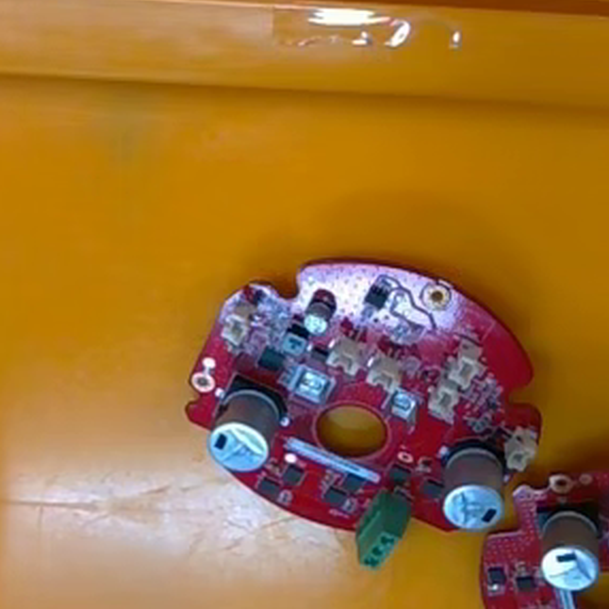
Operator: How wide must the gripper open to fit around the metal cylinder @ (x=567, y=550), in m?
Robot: 0.015m.
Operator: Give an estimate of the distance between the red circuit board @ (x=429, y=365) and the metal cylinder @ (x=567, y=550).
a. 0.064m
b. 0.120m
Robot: a. 0.064m
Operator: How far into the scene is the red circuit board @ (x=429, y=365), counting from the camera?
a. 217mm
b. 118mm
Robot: a. 217mm
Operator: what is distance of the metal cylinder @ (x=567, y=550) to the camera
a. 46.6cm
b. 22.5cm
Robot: b. 22.5cm
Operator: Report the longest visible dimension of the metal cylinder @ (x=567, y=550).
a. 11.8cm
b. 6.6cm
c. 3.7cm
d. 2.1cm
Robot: d. 2.1cm
